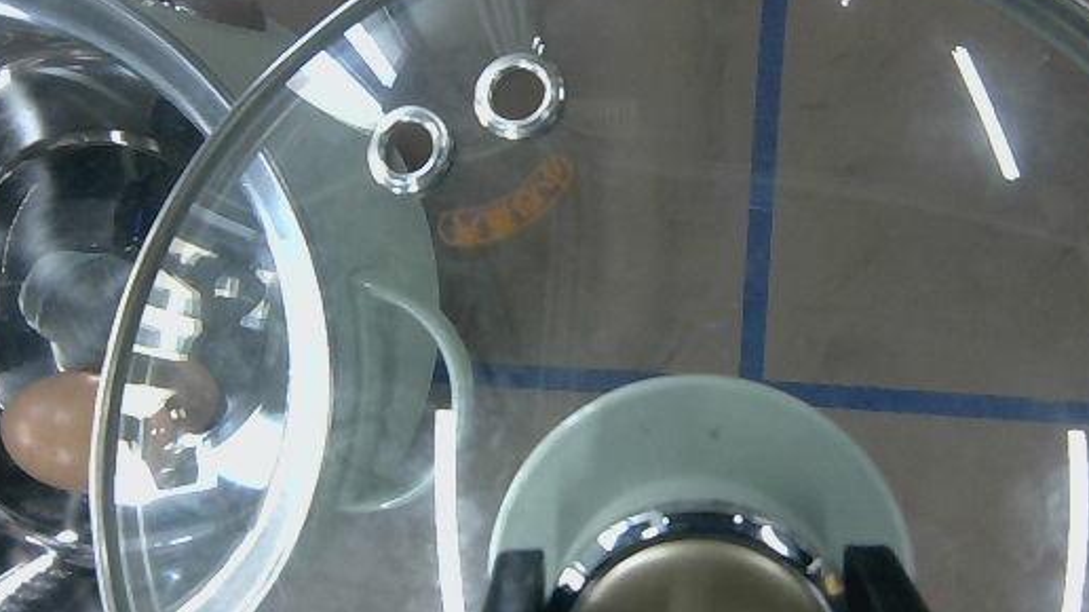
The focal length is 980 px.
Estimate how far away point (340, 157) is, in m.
0.22
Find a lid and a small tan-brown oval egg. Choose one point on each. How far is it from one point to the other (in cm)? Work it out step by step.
Lid: at (767, 216), depth ≈ 37.0 cm
Small tan-brown oval egg: at (49, 416), depth ≈ 35.4 cm
Gap across the image ≈ 27.3 cm
Depth gap = 37.0 − 35.4 = 1.6 cm
Total distance = √(gap across the image² + depth gap²) = √(27.3² + 1.6²) = 27.3 cm
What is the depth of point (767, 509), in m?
0.15
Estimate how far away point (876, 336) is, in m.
0.39
